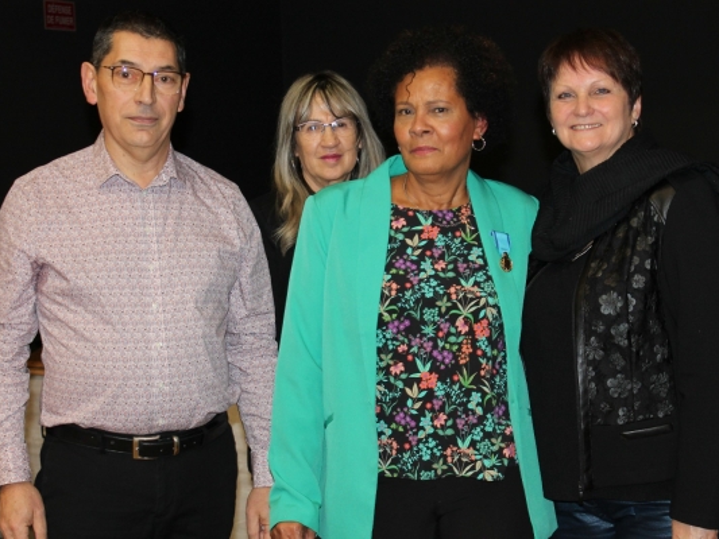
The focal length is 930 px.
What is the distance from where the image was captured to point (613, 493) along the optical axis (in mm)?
2137

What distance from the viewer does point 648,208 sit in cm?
206

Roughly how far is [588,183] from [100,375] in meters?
1.29

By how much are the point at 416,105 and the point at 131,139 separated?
2.40 ft

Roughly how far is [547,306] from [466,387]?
0.90 ft

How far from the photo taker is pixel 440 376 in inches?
84.1

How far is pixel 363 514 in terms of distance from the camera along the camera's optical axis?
7.07ft

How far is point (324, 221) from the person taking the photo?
2.30 meters

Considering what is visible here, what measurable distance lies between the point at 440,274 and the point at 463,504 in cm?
53

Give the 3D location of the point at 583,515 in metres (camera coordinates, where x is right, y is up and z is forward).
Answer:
(0.54, -0.59, 2.24)

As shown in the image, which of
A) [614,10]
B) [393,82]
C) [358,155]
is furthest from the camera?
[614,10]

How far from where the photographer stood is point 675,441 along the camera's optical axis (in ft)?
6.82

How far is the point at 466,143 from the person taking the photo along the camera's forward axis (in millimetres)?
2339

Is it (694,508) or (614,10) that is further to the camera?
(614,10)

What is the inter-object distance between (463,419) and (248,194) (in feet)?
27.8

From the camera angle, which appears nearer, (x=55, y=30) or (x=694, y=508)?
(x=694, y=508)

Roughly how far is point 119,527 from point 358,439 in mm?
690

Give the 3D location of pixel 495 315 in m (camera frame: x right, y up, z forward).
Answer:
(0.32, -0.11, 2.20)

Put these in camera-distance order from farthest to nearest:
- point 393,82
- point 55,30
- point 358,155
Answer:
point 55,30 → point 358,155 → point 393,82

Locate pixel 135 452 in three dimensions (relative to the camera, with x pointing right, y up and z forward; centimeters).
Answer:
(-57, -47, 238)

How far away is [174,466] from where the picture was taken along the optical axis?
242 centimetres

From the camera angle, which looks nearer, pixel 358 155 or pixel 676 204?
pixel 676 204

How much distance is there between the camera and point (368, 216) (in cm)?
227
